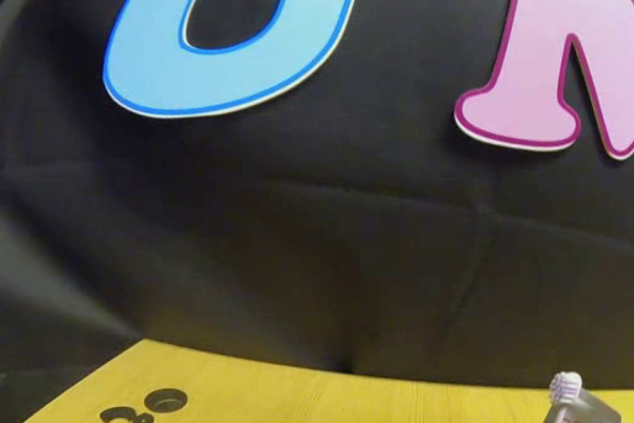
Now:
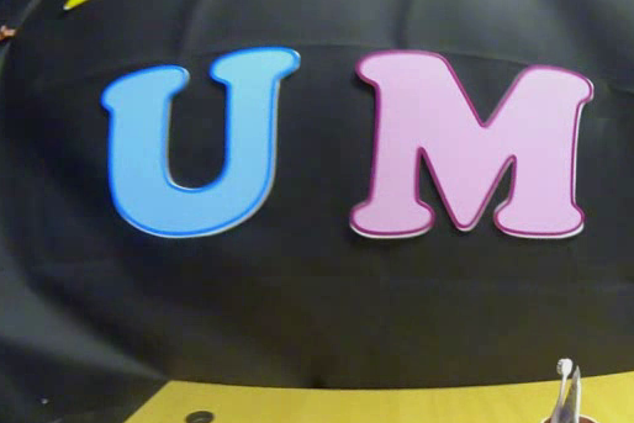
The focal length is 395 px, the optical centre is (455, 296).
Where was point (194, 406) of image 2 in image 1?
[162, 380]
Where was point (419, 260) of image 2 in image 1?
[541, 194]
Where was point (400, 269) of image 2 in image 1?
[510, 200]
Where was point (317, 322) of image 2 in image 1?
[368, 271]
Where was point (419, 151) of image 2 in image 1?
[571, 39]
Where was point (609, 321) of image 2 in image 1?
out of view
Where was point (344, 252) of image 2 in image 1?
[435, 162]
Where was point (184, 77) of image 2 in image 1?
out of view
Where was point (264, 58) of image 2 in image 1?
out of view
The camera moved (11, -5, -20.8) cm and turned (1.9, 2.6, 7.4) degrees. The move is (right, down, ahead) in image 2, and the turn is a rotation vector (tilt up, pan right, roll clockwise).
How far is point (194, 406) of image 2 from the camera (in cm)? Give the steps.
Same point in image 1: (162, 380)
Lens distortion: too large to triangulate
Depth ≈ 55.5 cm
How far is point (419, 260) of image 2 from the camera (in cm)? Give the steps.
Same point in image 1: (541, 194)
Lens distortion: too large to triangulate
Depth ≈ 58.8 cm
